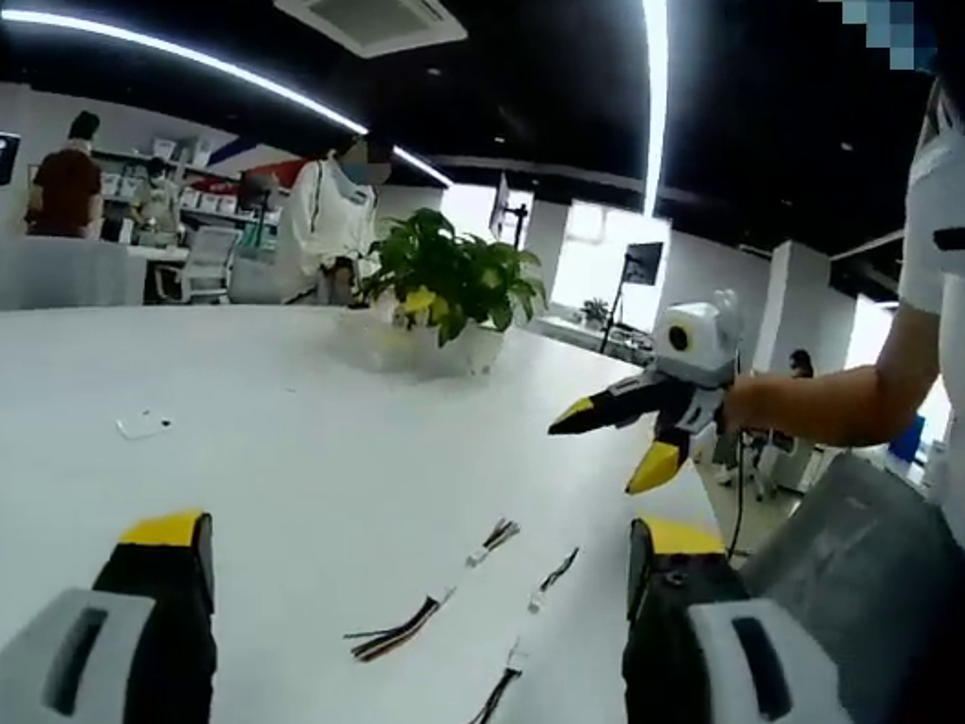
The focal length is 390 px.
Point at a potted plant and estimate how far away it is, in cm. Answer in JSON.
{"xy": [462, 288], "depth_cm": 72.7}
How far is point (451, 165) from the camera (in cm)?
551.6
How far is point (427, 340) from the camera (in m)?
0.756
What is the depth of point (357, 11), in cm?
181.9
